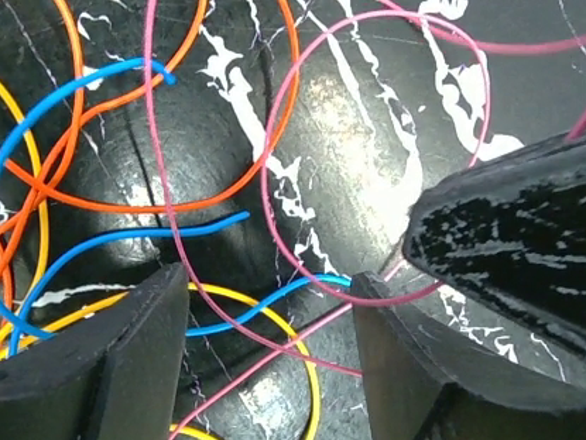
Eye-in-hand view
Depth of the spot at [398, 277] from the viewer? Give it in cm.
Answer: 18.1 centimeters.
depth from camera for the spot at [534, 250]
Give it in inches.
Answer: 2.9 inches.
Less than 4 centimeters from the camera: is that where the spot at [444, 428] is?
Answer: No.
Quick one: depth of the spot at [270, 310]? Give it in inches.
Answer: 6.4 inches.
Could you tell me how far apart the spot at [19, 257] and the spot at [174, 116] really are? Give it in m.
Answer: 0.055 meters.
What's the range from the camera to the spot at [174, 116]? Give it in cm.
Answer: 15.2 centimeters.
